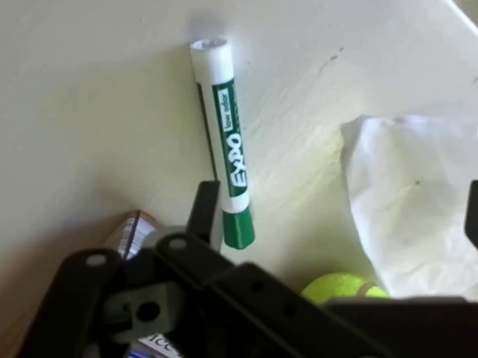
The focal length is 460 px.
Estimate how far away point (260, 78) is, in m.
0.228
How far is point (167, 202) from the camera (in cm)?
26.3
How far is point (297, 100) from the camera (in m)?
0.235
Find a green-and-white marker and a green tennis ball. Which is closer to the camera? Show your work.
Green-and-white marker: pixel (211, 54), depth ≈ 20.1 cm
Green tennis ball: pixel (334, 285), depth ≈ 25.8 cm
Compare the depths: 20.1 < 25.8
Answer: green-and-white marker
